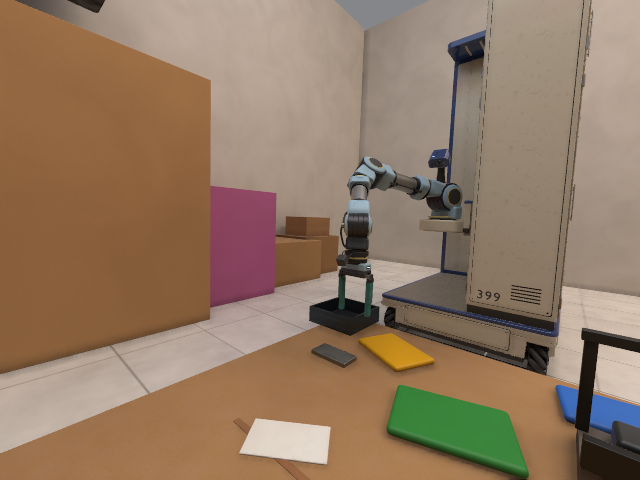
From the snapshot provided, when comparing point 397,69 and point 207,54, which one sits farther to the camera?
point 397,69

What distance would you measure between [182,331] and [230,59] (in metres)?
1.955

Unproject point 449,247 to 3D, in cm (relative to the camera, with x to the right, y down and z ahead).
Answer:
(80.1, 4.6, 174.5)

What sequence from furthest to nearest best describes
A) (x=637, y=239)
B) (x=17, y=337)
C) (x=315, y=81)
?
(x=315, y=81) > (x=637, y=239) > (x=17, y=337)

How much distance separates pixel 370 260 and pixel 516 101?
2.484 metres

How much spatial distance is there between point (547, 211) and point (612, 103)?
2055mm

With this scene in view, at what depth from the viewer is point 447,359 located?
88.7 cm

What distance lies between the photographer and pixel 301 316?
53.80 inches

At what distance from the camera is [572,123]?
808mm

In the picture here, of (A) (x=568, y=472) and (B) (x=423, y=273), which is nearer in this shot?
(A) (x=568, y=472)

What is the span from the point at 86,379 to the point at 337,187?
2699 mm

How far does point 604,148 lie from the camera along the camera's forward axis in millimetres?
2067

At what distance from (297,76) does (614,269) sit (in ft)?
9.722

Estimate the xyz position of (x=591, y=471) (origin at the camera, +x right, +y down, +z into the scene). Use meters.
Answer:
(0.439, 0.375, 0.456)

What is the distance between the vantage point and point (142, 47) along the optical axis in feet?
5.480

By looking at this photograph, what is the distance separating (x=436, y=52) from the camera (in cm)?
281.6

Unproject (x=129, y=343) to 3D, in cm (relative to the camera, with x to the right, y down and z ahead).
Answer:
(-69.5, 37.8, 102.9)

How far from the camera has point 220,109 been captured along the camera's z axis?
2.063m

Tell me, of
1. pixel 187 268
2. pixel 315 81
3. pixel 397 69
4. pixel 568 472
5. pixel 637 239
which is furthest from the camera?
pixel 397 69

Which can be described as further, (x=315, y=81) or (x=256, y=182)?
(x=315, y=81)

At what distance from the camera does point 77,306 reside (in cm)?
93.1

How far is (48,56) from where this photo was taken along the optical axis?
32.89 inches

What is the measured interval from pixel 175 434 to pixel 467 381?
71.8 cm
